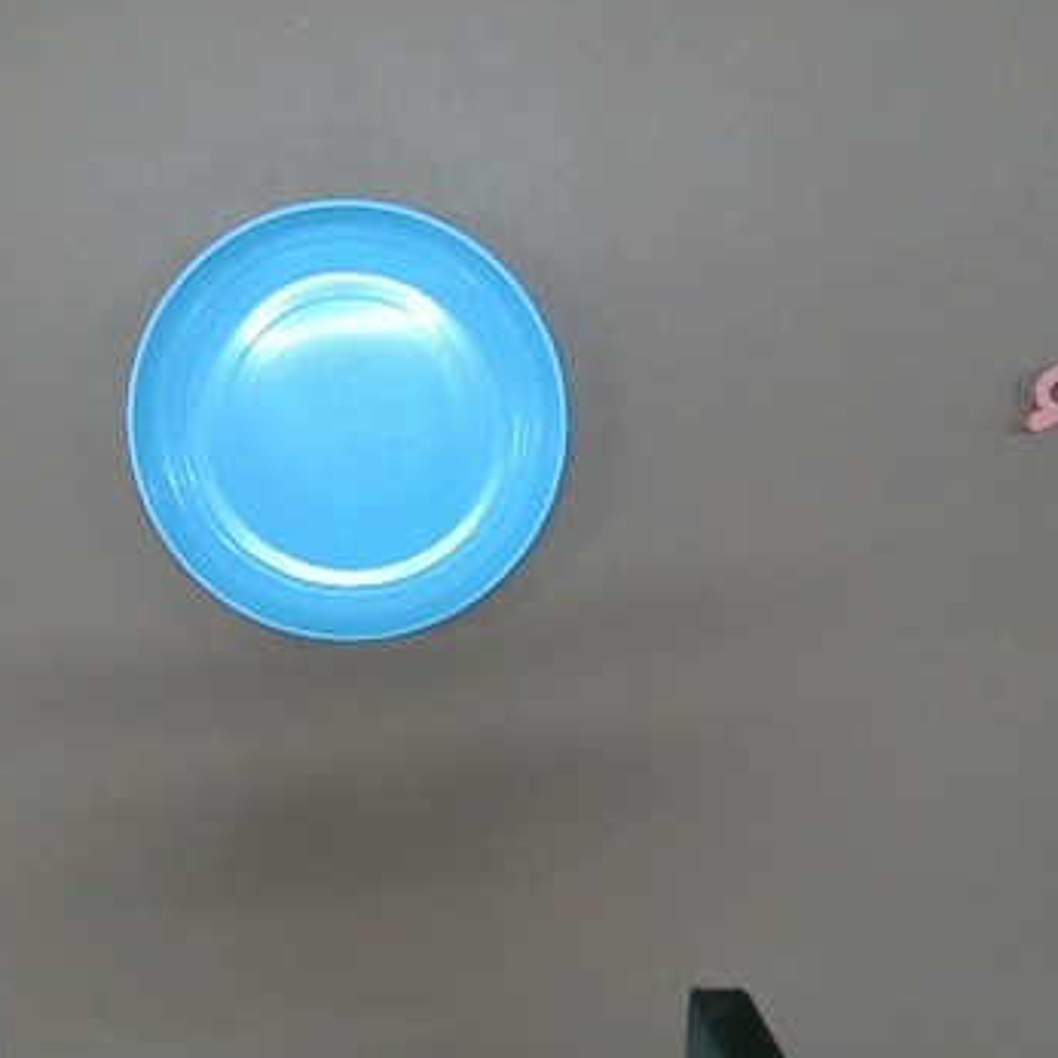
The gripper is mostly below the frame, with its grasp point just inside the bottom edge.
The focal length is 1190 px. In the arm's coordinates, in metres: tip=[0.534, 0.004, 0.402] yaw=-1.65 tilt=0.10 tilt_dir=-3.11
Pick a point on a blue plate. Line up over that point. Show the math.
Blue plate: at (350, 417)
Spot straight below the gripper: (384, 539)
Gap right in the image: about -0.014 m
Gap up in the image: about 0.057 m
Image right, in the arm's axes = (cos(yaw), sin(yaw)) = (cos(-1.65), sin(-1.65)) = (-0.079, -0.997)
Image up, in the arm's axes = (-sin(yaw), cos(yaw)) = (0.997, -0.079)
Move = gap right * image right + gap up * image up = -0.014 * (-0.079, -0.997) + 0.057 * (0.997, -0.079) = (0.058, 0.009) m
Goal = tip + move = (0.534, 0.004) + (0.058, 0.009) = (0.592, 0.013) m
Length of the move = sqrt(0.058^2 + 0.009^2) = 0.059 m
Lined up before moving (within 0.02 m)? 0.059 >= 0.02, so no
